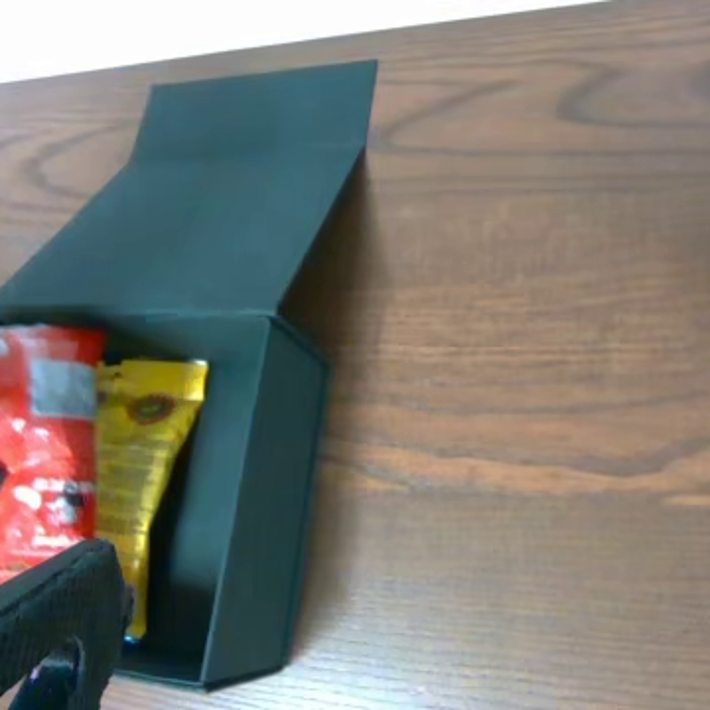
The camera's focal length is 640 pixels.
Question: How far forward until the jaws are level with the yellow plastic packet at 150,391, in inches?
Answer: 10.9 in

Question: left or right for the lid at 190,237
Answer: Left

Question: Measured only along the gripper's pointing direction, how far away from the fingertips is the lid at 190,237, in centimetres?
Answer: 32.6 cm

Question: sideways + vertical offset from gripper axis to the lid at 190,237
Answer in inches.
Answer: 5.9 in to the left, then 1.2 in down

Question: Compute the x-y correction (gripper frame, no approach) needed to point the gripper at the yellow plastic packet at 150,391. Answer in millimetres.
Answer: 171 mm to the left, then 115 mm down

